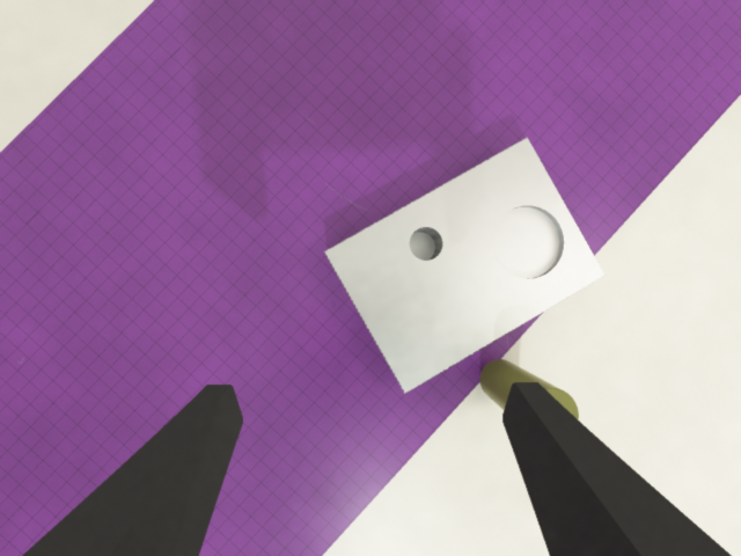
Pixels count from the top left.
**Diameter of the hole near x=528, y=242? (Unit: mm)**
Roughly 38 millimeters.

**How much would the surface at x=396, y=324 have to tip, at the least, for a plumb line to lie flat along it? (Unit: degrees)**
Roughly 90°.

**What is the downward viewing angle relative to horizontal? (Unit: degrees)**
Roughly 88°.

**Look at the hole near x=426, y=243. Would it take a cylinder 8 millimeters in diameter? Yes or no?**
Yes.

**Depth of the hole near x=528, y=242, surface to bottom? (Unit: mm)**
Roughly 3 millimeters.

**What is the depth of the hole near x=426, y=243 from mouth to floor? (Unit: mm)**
Roughly 15 millimeters.

